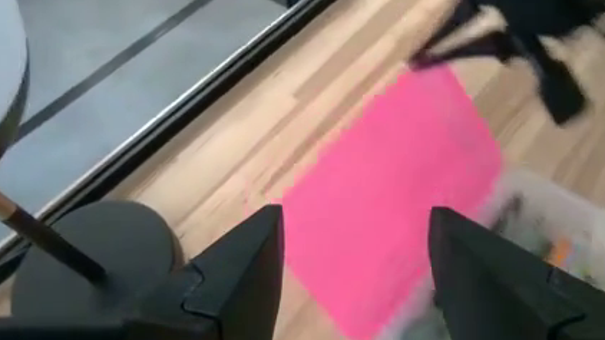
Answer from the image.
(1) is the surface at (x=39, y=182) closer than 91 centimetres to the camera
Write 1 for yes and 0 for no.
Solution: 0
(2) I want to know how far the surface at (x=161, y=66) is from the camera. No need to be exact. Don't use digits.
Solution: one hundred ninety-eight centimetres
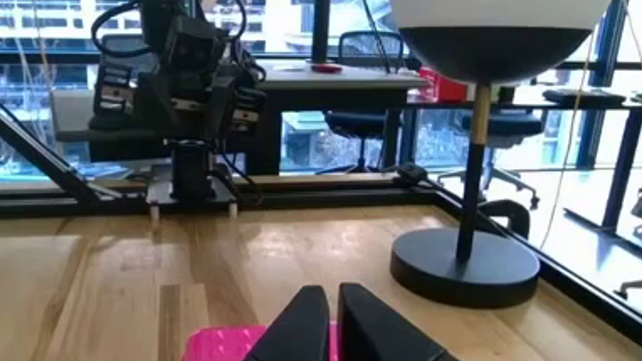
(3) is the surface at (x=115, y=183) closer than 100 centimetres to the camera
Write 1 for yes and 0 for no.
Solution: 1
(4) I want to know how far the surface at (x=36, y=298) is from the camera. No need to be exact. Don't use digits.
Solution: forty-eight centimetres
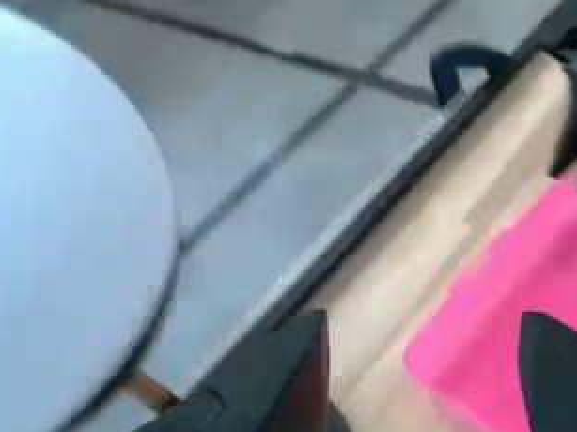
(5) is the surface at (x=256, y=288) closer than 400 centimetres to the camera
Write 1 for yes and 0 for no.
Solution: 1
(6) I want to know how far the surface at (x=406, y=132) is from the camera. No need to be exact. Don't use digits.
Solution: two hundred nine centimetres
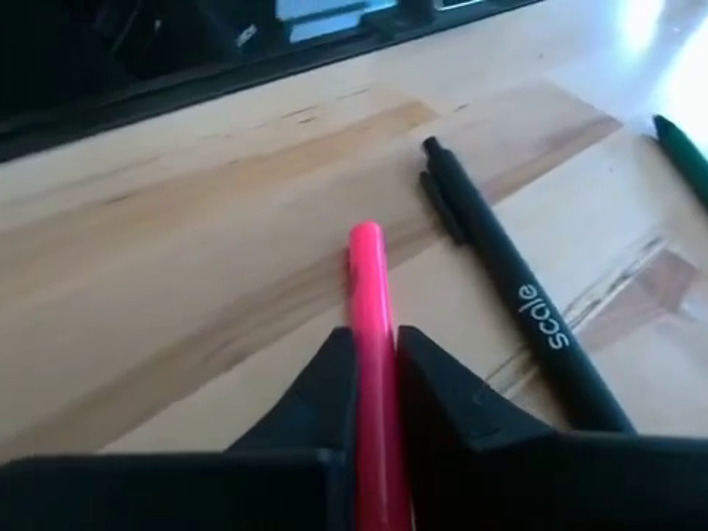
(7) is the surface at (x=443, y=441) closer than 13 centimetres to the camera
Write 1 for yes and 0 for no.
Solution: 1
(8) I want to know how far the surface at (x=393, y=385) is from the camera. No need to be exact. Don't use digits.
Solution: nine centimetres
